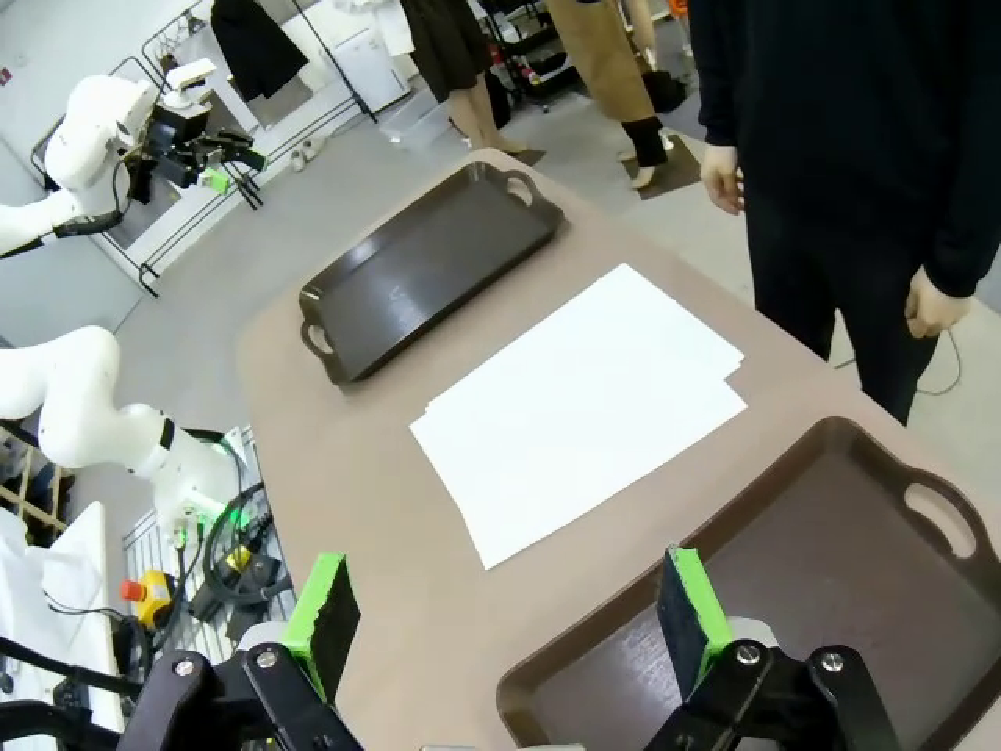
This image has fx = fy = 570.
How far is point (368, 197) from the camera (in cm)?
314.2
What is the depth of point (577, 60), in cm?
176.5
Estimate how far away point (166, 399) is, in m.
2.899
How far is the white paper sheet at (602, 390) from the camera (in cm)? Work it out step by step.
Real span ≈ 32.8 cm
Opposite edges: (449, 491), (704, 324)
Span in the image = √((704 - 449)² + (491 - 324)²) = 305 px
Depth = focal length · real span / span in the image = 570 · 32.8 / 305 = 61.3 cm
